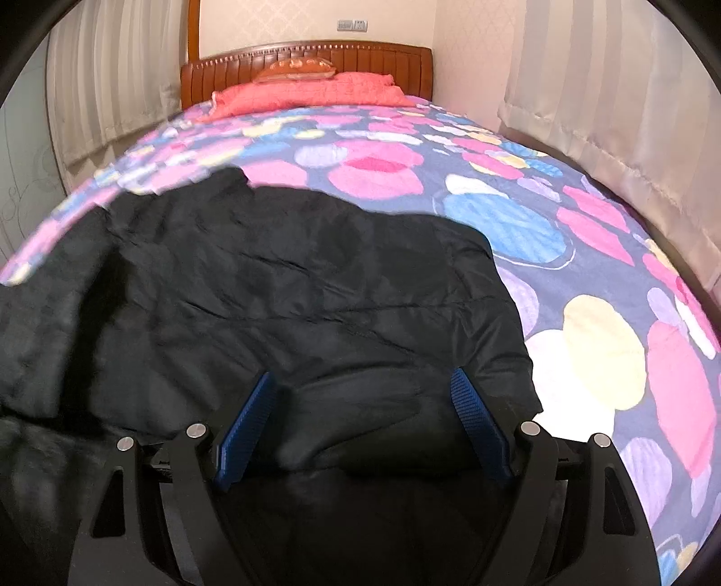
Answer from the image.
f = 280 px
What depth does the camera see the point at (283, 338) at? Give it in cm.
around 12.9 centimetres

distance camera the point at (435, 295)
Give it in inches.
around 5.7 inches

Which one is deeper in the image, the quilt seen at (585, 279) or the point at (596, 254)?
the point at (596, 254)

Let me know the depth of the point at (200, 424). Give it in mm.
around 68 millimetres

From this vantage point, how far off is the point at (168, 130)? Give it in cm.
around 80.3 centimetres

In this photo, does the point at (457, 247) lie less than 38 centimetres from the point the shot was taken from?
yes

